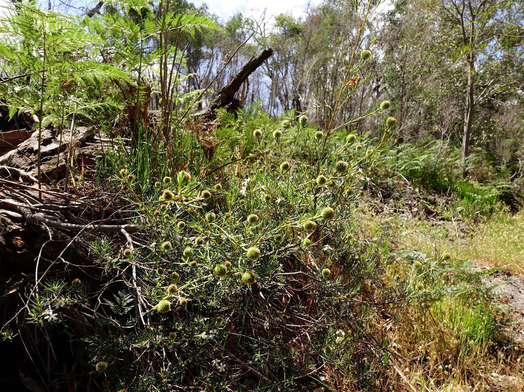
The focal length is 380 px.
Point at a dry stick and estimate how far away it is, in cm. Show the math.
Location: (214, 78)
Opposite edges: (177, 122), (254, 31)
Apparent size = √((254 − 177)² + (122 − 31)²) = 119 px
Real size ≈ 43.5 cm
Depth = focal length × real size ÷ apparent size = 380 × 43.5 ÷ 119 = 138.9 cm
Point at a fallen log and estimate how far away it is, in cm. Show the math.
Location: (233, 88)
Opposite edges: (205, 119), (270, 48)
Apparent size = √((270 − 205)² + (119 − 48)²) = 96 px
Real size ≈ 62.3 cm
Depth = focal length × real size ÷ apparent size = 380 × 62.3 ÷ 96 = 246.6 cm
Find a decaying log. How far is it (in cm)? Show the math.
Location: (47, 152)
Opposite edges: (1, 164), (89, 135)
Apparent size = √((89 − 1)² + (164 − 135)²) = 93 px
Real size ≈ 31.4 cm
Depth = focal length × real size ÷ apparent size = 380 × 31.4 ÷ 93 = 128.3 cm
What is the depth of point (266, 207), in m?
0.973
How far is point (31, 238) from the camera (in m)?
0.940
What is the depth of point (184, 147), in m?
1.216
